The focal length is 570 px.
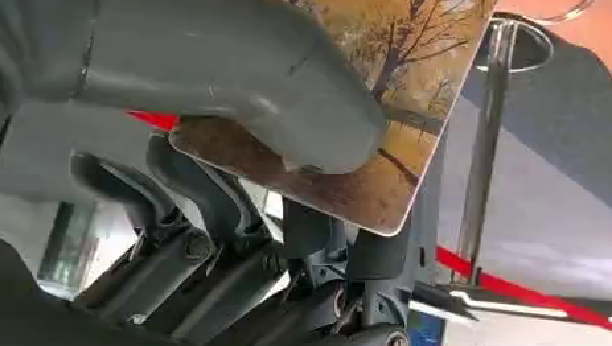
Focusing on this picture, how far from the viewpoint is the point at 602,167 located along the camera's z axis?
9.575 feet

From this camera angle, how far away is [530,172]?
10.539 feet

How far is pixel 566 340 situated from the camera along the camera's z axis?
6.62 m

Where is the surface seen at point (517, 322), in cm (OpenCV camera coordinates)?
(285.7, 202.4, 734.9)

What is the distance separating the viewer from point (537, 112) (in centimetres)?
254.3

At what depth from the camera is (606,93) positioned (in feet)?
7.30

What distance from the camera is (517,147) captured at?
2937 millimetres

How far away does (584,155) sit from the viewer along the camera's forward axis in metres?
2.83

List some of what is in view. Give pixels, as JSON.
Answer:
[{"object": "hotel card", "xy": [386, 45]}]

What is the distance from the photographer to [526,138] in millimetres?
2806
